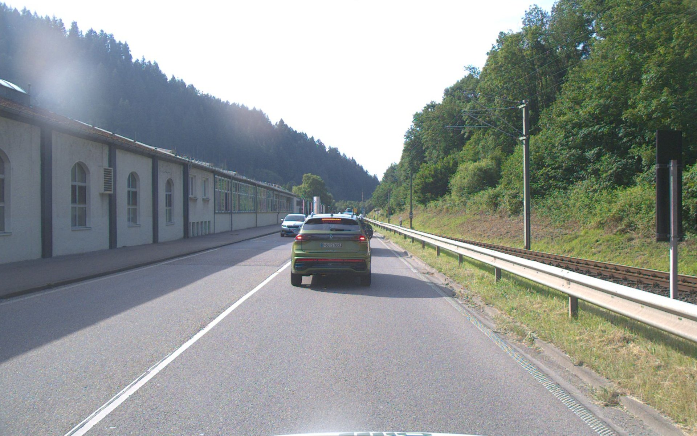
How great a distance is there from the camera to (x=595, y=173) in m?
41.3

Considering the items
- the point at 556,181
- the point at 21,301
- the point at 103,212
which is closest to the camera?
the point at 21,301

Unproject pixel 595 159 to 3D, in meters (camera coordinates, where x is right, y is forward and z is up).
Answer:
(17.08, 41.48, 3.72)

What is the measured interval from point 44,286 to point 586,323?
9817mm

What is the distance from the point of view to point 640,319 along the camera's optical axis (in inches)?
230

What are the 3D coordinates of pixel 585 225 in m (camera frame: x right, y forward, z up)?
(14.47, 36.76, -0.68)

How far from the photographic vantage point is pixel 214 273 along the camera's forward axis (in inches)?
590

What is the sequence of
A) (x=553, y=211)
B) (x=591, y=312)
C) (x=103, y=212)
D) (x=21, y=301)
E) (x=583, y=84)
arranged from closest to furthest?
(x=591, y=312), (x=21, y=301), (x=103, y=212), (x=583, y=84), (x=553, y=211)

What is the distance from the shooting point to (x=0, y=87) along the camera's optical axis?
980 inches

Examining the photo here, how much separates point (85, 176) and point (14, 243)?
5161 millimetres

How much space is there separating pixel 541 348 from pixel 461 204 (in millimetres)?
70045

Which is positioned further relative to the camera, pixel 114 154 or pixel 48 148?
pixel 114 154

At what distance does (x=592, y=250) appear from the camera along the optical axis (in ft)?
102

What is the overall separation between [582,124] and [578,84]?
3802 millimetres

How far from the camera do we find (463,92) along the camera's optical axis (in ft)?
100

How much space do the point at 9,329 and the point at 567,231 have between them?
35.3 meters

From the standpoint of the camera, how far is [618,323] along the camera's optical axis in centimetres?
727

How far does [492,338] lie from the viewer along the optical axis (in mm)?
7546

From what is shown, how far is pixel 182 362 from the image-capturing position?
6072 millimetres

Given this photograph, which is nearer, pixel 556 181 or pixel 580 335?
pixel 580 335

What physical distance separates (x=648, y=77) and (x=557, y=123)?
9063 millimetres

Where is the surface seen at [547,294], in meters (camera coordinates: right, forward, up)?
(3.35, 10.14, -1.31)

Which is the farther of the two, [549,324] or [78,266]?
[78,266]
